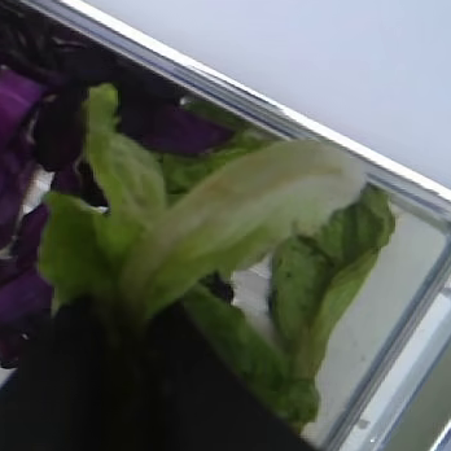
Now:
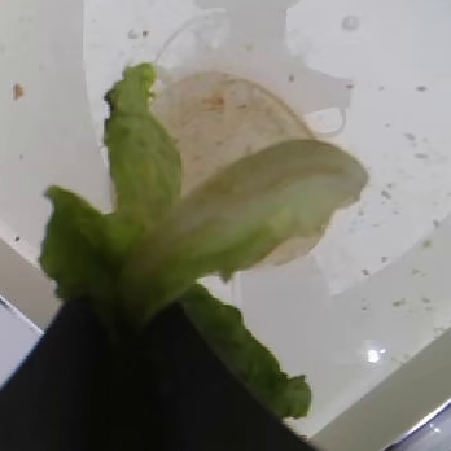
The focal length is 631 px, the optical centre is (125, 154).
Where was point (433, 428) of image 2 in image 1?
out of view
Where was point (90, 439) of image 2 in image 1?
on the gripper
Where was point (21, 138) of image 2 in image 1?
out of view
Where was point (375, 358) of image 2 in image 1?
out of view
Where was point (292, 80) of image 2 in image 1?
out of view
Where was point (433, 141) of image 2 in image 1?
out of view
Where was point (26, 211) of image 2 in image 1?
out of view
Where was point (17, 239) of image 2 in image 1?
out of view
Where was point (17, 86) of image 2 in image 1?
out of view
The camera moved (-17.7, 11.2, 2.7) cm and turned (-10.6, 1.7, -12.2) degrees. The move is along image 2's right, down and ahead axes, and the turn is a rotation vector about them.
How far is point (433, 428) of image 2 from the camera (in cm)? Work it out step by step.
Same point in image 1: out of view, so can't triangulate
Depth: about 26.0 cm
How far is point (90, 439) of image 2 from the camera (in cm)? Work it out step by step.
Same point in image 1: it moves with the camera, so can't triangulate
Depth: about 6.9 cm
